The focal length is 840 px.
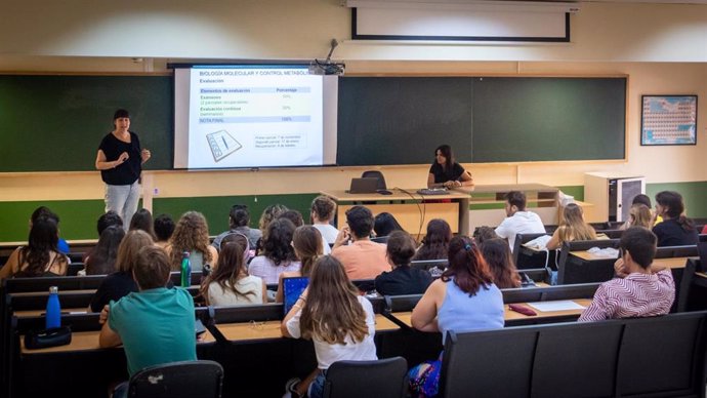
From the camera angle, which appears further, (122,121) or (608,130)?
(608,130)

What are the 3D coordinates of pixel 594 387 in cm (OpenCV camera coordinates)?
(129, 100, 446)

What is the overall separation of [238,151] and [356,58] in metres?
2.37

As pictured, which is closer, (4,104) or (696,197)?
(4,104)

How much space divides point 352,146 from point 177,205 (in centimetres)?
239

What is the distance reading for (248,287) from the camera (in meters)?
5.01

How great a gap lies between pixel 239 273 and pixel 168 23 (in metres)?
4.13

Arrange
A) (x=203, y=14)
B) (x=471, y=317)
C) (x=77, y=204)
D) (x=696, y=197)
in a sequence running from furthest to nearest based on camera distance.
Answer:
(x=696, y=197) → (x=77, y=204) → (x=203, y=14) → (x=471, y=317)

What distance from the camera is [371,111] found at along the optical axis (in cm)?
1098

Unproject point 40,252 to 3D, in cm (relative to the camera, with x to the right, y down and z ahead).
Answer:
(-219, 38, 584)

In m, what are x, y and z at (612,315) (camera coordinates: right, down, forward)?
(1.37, 0.62, 4.43)

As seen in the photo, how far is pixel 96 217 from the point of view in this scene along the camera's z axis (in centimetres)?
1028

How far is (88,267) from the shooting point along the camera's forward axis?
5980 mm

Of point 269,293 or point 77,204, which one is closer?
point 269,293

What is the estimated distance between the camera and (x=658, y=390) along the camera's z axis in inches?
180

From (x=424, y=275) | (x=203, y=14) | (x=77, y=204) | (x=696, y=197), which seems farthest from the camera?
(x=696, y=197)

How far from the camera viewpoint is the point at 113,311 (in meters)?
3.82

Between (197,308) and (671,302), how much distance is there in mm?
2598

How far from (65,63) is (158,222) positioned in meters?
4.53

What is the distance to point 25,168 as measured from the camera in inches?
388

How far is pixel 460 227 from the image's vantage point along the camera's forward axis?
10398 mm

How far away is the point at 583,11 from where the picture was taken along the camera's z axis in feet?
31.5

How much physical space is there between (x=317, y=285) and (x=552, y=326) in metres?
1.22
